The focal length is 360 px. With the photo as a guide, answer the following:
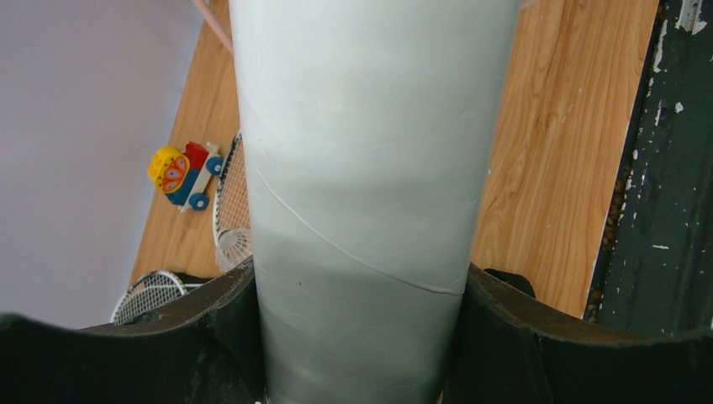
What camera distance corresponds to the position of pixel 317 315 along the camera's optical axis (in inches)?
3.23

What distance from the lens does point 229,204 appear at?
21.29 inches

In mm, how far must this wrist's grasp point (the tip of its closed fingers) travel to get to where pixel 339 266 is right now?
74

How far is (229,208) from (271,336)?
476 millimetres

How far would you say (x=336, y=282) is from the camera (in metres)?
0.078

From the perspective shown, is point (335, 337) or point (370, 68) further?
point (335, 337)

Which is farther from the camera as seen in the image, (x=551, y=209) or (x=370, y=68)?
(x=551, y=209)

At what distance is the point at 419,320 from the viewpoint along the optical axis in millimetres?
84

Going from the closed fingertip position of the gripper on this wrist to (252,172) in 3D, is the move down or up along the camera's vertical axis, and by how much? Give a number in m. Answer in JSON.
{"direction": "up", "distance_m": 0.024}

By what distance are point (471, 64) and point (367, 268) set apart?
0.044m

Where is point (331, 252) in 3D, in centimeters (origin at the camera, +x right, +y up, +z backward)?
(-0.7, -1.0, -7.5)

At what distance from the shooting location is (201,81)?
655 millimetres

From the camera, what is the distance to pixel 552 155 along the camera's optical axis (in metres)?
0.308

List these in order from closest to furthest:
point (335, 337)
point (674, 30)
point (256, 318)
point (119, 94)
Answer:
1. point (335, 337)
2. point (256, 318)
3. point (674, 30)
4. point (119, 94)

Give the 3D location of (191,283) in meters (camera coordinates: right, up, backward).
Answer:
(-0.259, -0.117, -0.546)

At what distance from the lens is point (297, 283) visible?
0.266 feet

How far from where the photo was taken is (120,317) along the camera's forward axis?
0.622 m

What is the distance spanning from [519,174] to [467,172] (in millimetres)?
276

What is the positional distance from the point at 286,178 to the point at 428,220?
0.097 ft

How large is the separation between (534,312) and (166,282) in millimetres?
602

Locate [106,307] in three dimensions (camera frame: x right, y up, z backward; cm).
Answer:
(-47.7, -18.9, -66.7)

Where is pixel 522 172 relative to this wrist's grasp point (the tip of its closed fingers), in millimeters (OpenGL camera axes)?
(142, 46, -171)

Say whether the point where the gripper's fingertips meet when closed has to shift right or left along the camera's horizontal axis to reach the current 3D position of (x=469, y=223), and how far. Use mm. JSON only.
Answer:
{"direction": "right", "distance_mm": 25}

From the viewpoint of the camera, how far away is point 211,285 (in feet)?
0.319

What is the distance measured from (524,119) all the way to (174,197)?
48.7 centimetres

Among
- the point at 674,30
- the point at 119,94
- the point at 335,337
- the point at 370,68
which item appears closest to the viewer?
the point at 370,68

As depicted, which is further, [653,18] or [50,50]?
[50,50]
